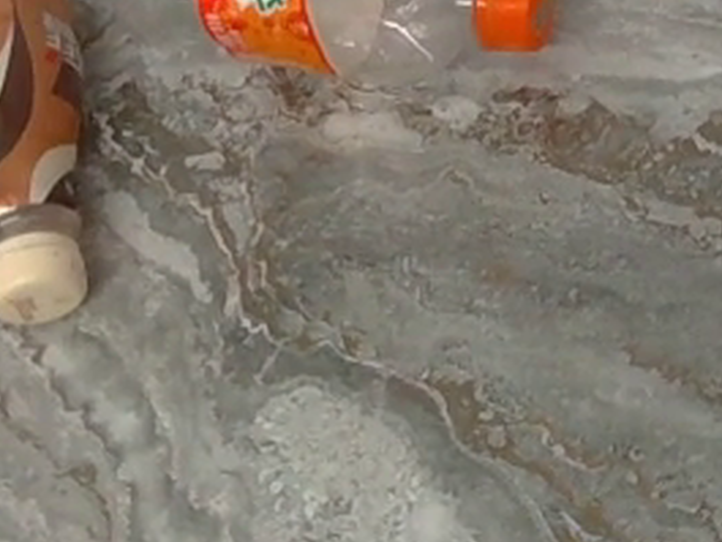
The point at (532, 434) is at a depth of twenty-nine centimetres.
Relative to the camera, the point at (235, 483) sits at a depth of thirty-two centimetres.
The photo places the point at (72, 298) at a depth of thirty-six centimetres.
The distance from the point at (9, 396) to the point at (72, 524) is six centimetres.
The point at (72, 524) lies at roughly thirty-three centimetres from the camera.
